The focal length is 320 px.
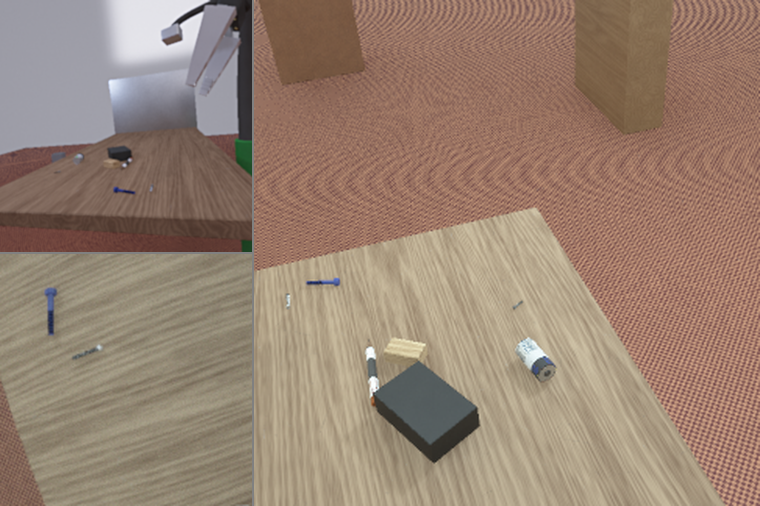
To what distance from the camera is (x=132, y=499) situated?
28.0 centimetres

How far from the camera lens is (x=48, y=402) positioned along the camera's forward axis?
0.295 meters

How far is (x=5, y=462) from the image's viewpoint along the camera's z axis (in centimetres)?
95.3

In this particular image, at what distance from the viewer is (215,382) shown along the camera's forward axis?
27.9cm

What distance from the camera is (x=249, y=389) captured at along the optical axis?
27.5 centimetres

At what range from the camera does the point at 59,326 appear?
0.978 ft

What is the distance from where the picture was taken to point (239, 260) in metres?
0.284
